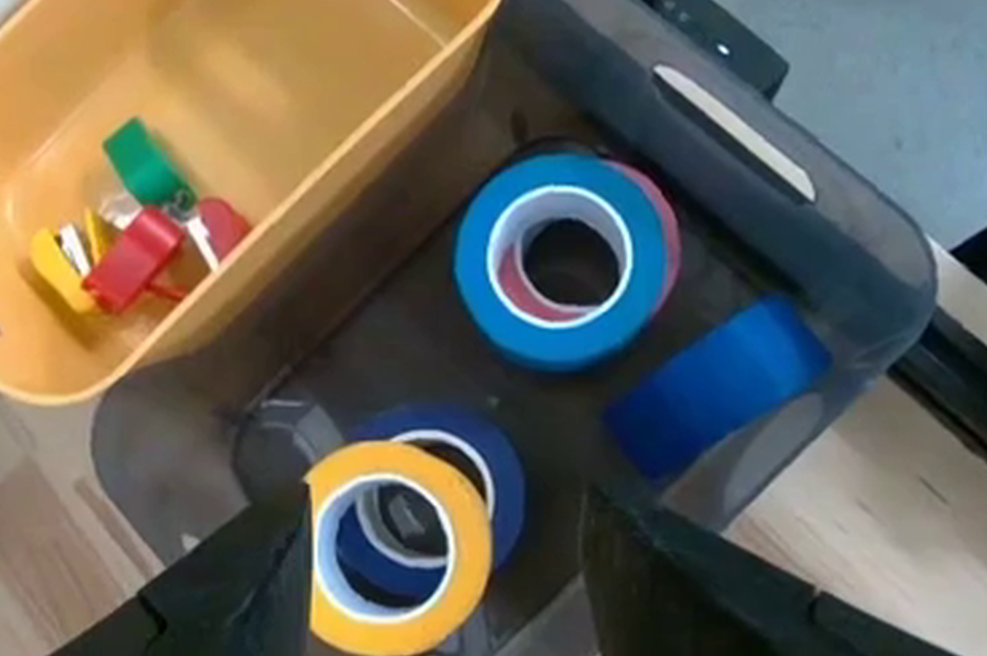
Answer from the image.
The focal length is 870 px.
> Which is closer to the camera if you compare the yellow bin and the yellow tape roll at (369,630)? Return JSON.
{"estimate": "yellow tape roll"}
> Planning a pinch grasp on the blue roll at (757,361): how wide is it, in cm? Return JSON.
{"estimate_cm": 2.5}
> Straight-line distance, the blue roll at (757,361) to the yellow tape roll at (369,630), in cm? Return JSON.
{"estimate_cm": 12.8}
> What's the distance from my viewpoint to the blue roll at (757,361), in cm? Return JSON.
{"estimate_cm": 22.9}
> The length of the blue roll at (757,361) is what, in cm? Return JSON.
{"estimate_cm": 6.1}
